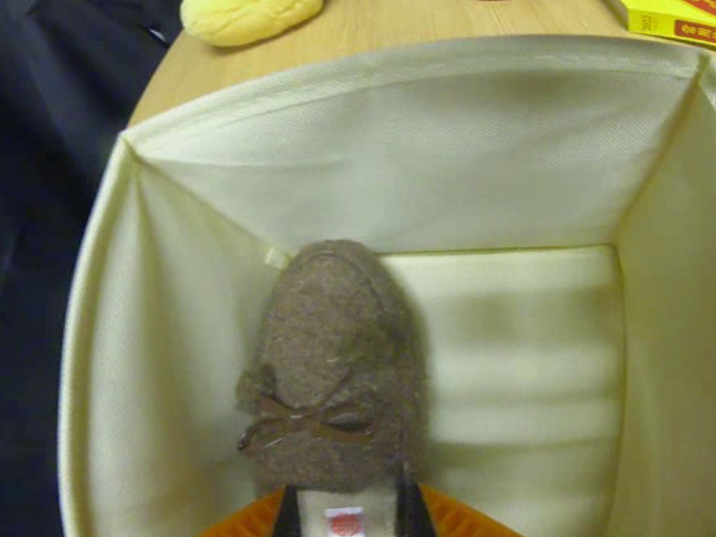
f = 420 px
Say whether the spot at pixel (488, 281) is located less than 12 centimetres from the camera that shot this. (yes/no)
no
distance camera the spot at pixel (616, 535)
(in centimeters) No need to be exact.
15 centimetres
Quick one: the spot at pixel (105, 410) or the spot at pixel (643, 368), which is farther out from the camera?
the spot at pixel (643, 368)
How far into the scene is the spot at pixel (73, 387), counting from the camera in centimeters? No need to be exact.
11 centimetres
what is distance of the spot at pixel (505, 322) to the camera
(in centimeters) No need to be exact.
23 centimetres
